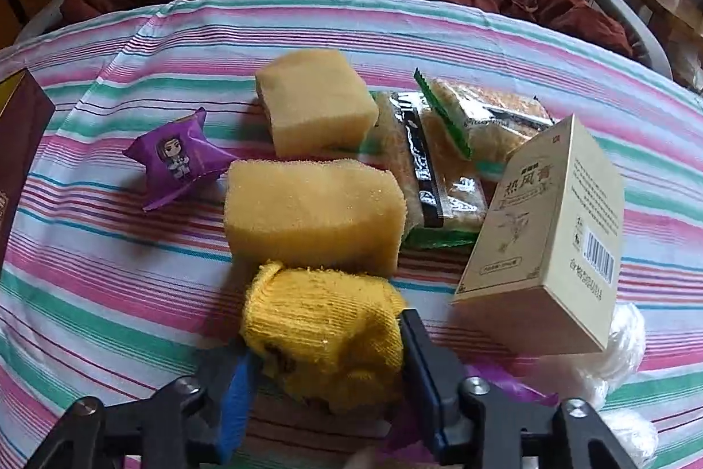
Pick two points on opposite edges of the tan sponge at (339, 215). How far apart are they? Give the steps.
Real size ≈ 6.2 cm
Opposite edges: (225, 203), (404, 222)
Size in pixels = sqrt((404 - 225)^2 + (222 - 203)^2) = 180 px
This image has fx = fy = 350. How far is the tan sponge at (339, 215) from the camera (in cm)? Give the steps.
Distance from the camera = focal length * real size / size in pixels = 350 * 6.2 / 180 = 12.1 cm
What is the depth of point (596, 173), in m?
0.124
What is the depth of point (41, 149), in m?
0.217
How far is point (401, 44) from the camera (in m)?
0.252
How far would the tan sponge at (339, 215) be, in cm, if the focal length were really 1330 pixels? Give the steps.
Distance from the camera = focal length * real size / size in pixels = 1330 * 6.2 / 180 = 45.8 cm
